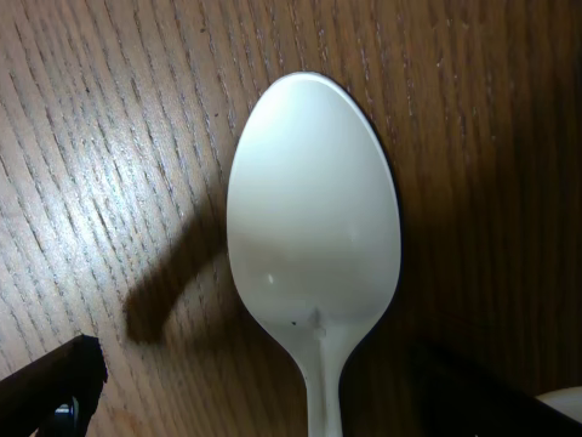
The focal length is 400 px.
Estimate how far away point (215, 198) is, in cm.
8.9
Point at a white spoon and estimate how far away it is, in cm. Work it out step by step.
Position in the image: (314, 248)
Opposite edges: (231, 259), (400, 249)
Apparent size = sqrt((400 - 231)^2 + (259 - 249)^2) = 169 px
Real size ≈ 3.8 cm
Depth = focal length * real size / apparent size = 400 * 3.8 / 169 = 9.0 cm
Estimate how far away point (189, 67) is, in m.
0.081
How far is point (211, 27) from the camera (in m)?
0.078
